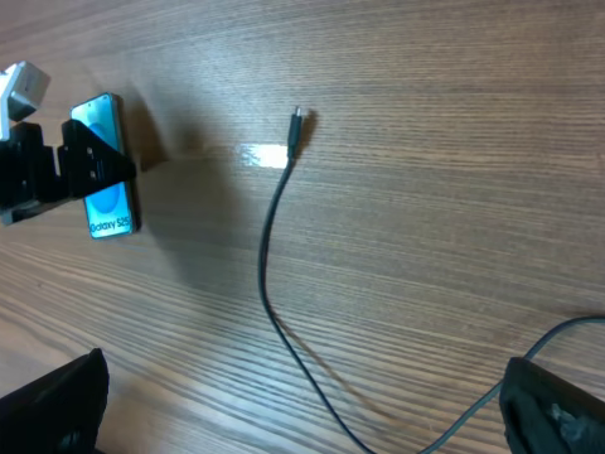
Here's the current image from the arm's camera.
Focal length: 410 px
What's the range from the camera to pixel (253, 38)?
34.1 cm.
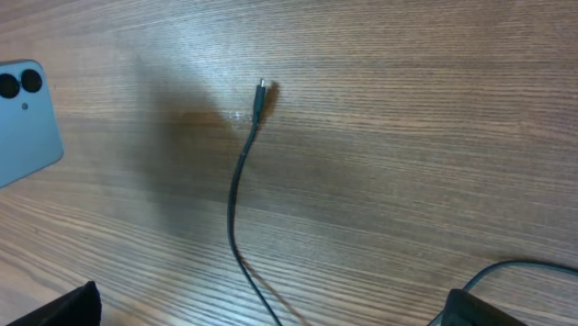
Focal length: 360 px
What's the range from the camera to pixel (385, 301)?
29.8 cm.
